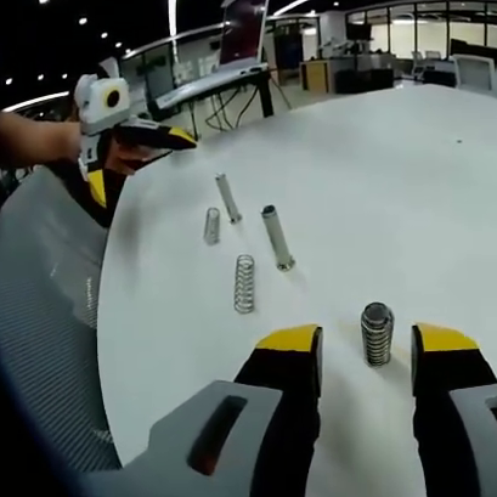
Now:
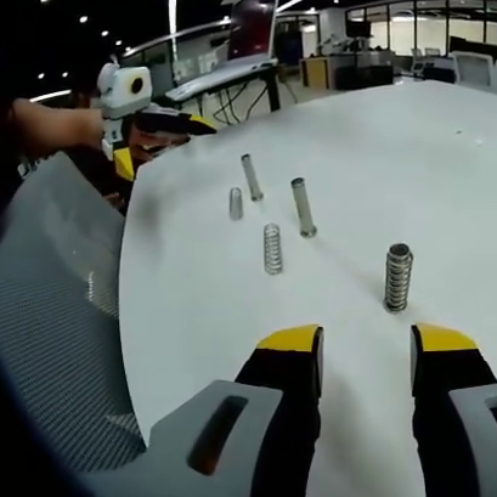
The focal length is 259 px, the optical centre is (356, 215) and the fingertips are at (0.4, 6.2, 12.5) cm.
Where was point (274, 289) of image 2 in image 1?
[244, 330]
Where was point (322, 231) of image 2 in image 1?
[300, 263]
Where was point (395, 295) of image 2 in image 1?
[375, 353]
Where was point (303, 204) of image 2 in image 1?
[277, 235]
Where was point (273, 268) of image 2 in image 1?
[244, 306]
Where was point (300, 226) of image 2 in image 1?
[276, 258]
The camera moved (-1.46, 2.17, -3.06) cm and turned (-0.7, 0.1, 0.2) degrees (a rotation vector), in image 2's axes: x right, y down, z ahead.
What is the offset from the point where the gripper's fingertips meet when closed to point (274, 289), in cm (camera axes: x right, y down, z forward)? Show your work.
Same point in image 1: (244, 330)
Lens distortion: too large to triangulate
Depth ≈ 19.3 cm
Right of the camera ≈ -6.6 cm
Down from the camera ≈ 6.0 cm
From the fingertips = (right, down, depth) − fingertips = (-6.6, 6.0, 19.3) − (0.4, 6.2, 12.5) = (-7.0, -0.2, 6.8) cm
Would closing now pinch that exact spot? no
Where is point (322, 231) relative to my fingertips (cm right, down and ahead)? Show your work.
Same point in image 1: (300, 263)
Lens distortion: small
Corrected for the turn = (300, 263) rotated by (0.7, -0.1, -0.2) degrees = (300, 260)
Disparity in y = 260 − 231 = 29 px
Pixels from centre = 260 − 215 = 45 px
Depth = (focal length × move down − pixels from centre × move ahead) / disparity = (259 × 2.17 − 45 × (-3.06)) / 29 = (562.03 − (-137.7)) / 29 = 699.73 / 29 = 24.1 cm
Right of the camera = (x − centre x) × depth / focal length = (322 − 356) × 24.1 / 259 = -3.2 cm
Down from the camera = (y − centre y) × depth / focal length = (231 − 215) × 24.1 / 259 = 1.5 cm
From the fingertips = (right, down, depth) − fingertips = (-3.2, 1.5, 24.1) − (0.4, 6.2, 12.5) = (-3.6, -4.7, 11.6) cm
Would closing now pinch that exact spot? no
